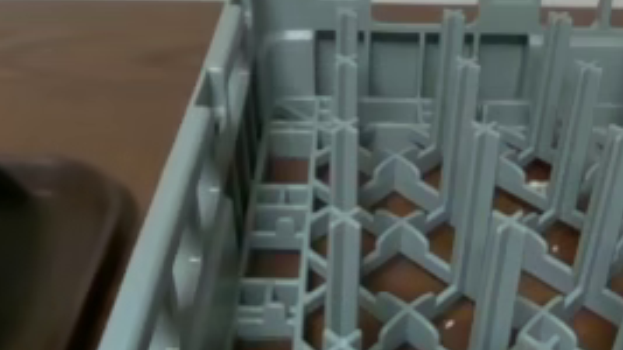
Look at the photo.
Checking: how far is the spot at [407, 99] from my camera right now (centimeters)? 43.7 centimeters.
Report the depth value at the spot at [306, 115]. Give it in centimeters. 43.6 centimeters.
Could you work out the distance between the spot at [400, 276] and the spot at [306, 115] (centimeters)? 13.2 centimeters.
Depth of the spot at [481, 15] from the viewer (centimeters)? 41.3 centimeters.
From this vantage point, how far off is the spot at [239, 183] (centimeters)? 34.1 centimeters.
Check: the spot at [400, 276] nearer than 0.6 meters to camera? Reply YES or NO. YES.
